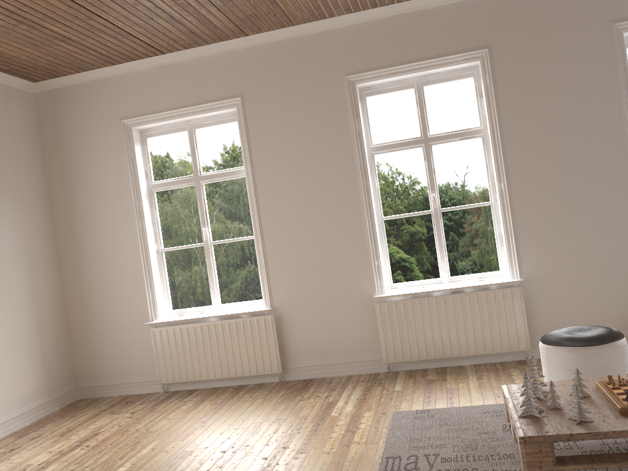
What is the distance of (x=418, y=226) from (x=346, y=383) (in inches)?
59.2

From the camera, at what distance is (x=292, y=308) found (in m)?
5.31

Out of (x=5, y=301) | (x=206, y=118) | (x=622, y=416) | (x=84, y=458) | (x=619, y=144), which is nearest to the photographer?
(x=622, y=416)

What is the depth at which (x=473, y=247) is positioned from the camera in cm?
515

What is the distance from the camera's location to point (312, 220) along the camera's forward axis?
17.2 ft

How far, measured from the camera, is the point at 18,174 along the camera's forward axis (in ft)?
17.8

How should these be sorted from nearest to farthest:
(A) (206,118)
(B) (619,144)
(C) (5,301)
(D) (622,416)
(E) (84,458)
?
(D) (622,416) < (E) (84,458) < (B) (619,144) < (C) (5,301) < (A) (206,118)

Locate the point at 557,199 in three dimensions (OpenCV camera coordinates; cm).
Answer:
(198, -29, 479)

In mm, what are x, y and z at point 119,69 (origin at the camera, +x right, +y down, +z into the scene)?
(-1819, -1552, 5550)

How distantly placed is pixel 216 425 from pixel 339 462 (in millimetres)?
1334

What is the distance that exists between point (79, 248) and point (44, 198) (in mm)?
580

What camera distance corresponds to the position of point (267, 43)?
528cm

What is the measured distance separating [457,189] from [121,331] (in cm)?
341

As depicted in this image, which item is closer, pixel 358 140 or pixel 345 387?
pixel 345 387

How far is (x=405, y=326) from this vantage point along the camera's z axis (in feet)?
16.5

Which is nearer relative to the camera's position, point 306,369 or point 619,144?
point 619,144

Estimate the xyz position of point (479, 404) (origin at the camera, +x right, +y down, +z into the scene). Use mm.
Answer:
(1102, 1124, 3926)

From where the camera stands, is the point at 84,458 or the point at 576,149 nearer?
the point at 84,458

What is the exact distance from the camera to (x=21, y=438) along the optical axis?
15.4ft

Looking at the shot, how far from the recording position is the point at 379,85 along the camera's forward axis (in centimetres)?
526

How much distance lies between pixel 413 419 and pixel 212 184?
2969 millimetres

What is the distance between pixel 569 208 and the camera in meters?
4.78

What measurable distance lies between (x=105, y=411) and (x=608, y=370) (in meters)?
4.01
